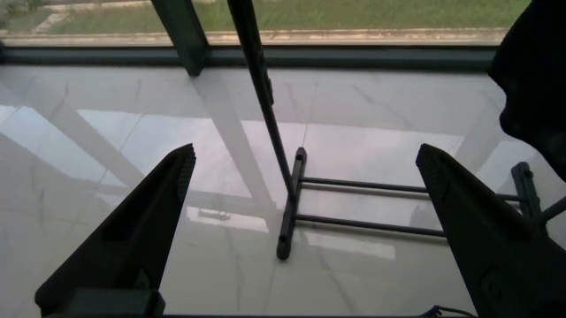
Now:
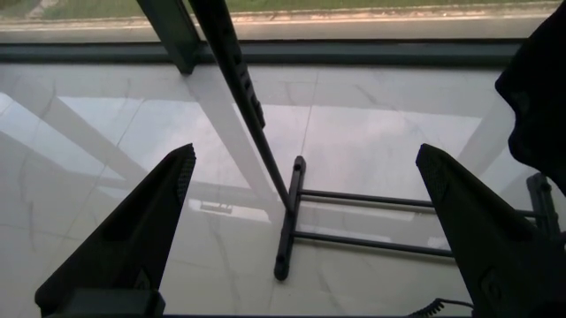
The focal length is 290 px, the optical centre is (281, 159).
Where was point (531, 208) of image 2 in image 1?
[515, 193]
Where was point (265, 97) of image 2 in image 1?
hidden
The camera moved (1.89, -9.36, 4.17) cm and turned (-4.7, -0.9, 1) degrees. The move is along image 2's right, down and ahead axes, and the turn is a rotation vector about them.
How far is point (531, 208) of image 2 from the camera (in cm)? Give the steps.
Same point in image 1: (515, 193)
Lens distortion: small
With the camera's turn undone = (515, 193) rotated by (4.7, 0.9, -1) degrees = (522, 165)
Shift in y = 165 - 208 = -43 px
Pixels from centre = 165 - 159 = 6 px
Depth = (focal length * move down - pixels from centre * move ahead) / shift = (290 * (-9.36) - 6 * 4.17) / (-43) = (-2714.4 - 25.02) / (-43) = -2739.42 / (-43) = 63.7 cm
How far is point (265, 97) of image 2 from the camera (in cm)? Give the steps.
Same point in image 1: hidden, so can't triangulate
Depth ~ 90.9 cm
